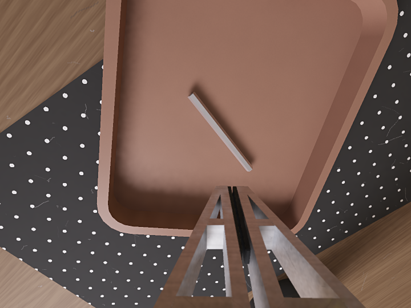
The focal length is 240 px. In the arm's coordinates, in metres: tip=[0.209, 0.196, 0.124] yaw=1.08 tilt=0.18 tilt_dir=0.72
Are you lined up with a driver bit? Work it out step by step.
Driver bit: at (219, 130)
Spot straight below the gripper: (203, 130)
Offset right in the picture ≈ 0.011 m
Offset up in the picture ≈ 0.001 m
Picture right, in the arm's axes = (cos(yaw), sin(yaw)) = (cos(1.08), sin(1.08)) = (0.471, 0.882)
Picture up, in the arm's axes = (-sin(yaw), cos(yaw)) = (-0.882, 0.471)
Move = offset right × picture right + offset up × picture up = 0.011 × (0.471, 0.882) + 0.001 × (-0.882, 0.471) = (0.004, 0.010) m
Goal = tip + move = (0.209, 0.196) + (0.004, 0.010) = (0.213, 0.206) m
Length of the move = √(0.004² + 0.010²) = 0.011 m
Lined up (within 0.02 m)? 0.011 < 0.02, so yes
